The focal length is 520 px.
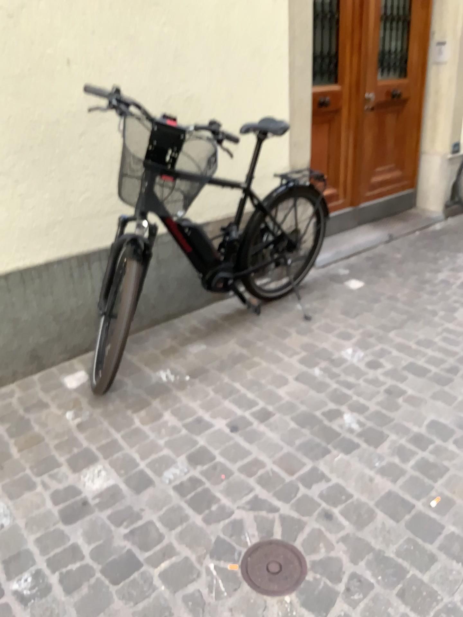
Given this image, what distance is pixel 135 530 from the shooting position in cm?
163

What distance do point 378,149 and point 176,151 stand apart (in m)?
2.76

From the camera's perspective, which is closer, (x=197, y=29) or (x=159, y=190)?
(x=159, y=190)

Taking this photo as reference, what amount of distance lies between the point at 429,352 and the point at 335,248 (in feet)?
4.99

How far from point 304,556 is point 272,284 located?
1.87m

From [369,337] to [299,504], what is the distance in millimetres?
1183

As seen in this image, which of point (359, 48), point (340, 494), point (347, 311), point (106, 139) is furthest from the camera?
point (359, 48)

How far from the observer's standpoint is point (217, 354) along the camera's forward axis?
257cm

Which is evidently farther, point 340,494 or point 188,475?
point 188,475

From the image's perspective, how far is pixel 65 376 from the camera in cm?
245

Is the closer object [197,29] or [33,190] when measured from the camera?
[33,190]

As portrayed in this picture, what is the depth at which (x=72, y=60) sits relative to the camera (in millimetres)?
2191

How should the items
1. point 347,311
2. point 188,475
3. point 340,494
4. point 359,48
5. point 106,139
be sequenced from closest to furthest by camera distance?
point 340,494 < point 188,475 < point 106,139 < point 347,311 < point 359,48

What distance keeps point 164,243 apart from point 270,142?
0.90 meters

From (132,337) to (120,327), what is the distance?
0.69 m

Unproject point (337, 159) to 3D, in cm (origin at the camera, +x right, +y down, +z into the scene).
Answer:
(79, -111, 391)

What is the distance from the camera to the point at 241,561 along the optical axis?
4.98 feet

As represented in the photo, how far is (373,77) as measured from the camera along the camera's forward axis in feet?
12.7

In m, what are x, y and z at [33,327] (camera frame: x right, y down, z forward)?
(-0.92, 0.10, 2.42)

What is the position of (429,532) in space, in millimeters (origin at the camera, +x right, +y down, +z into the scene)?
(598, 687, 1585)

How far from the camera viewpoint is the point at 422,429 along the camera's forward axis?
201 centimetres

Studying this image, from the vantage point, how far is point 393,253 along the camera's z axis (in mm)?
3781

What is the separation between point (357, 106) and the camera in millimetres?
3805
